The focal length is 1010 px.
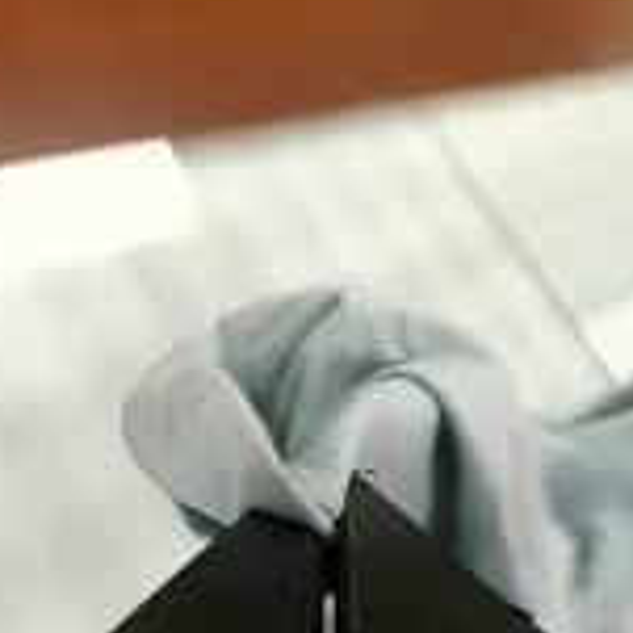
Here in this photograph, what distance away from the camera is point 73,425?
0.606 m

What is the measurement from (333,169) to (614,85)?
0.519 m

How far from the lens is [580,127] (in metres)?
1.098

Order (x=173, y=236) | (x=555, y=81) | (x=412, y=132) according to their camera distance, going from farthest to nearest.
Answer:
1. (x=555, y=81)
2. (x=412, y=132)
3. (x=173, y=236)

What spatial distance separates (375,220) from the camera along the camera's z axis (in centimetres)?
83.9

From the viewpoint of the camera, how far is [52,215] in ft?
2.188

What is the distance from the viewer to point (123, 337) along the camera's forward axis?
0.654 metres

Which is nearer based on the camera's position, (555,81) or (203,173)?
(203,173)

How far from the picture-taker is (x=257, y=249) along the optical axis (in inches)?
29.61

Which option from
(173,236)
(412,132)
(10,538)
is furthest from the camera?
(412,132)

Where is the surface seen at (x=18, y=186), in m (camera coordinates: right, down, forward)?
(-0.193, -0.084, 0.662)

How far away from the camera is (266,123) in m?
0.836

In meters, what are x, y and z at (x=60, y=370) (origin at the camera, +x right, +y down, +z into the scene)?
(-0.156, 0.033, 0.620)

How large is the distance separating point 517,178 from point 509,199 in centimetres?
3.7

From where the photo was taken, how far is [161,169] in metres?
0.735

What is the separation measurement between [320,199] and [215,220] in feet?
0.353

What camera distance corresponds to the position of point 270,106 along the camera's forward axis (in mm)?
859

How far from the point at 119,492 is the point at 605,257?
0.590 meters

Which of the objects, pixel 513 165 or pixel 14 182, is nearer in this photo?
pixel 14 182

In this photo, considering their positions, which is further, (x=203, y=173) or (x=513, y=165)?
(x=513, y=165)

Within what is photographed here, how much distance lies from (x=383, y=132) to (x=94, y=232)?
32.5 centimetres

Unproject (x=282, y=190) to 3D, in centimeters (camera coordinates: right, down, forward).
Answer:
(-2.6, -9.9, 79.5)

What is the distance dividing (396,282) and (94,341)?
0.895 ft
